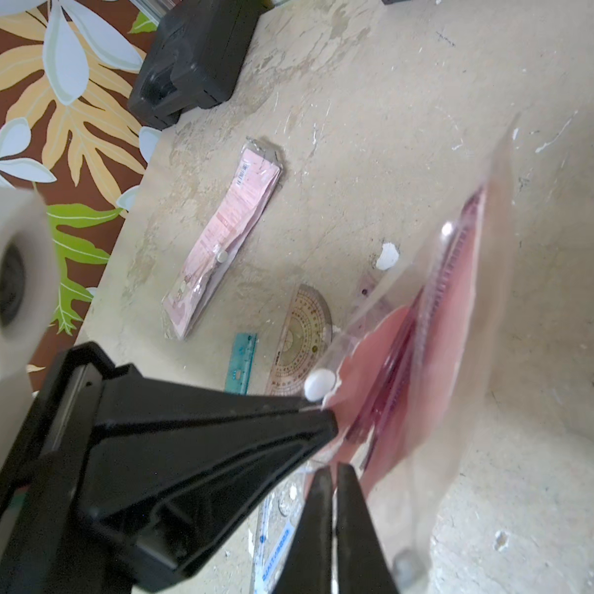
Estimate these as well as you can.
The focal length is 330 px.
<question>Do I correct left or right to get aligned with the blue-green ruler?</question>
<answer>Left.</answer>
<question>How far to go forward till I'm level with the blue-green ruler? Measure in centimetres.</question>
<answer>20.6 cm.</answer>
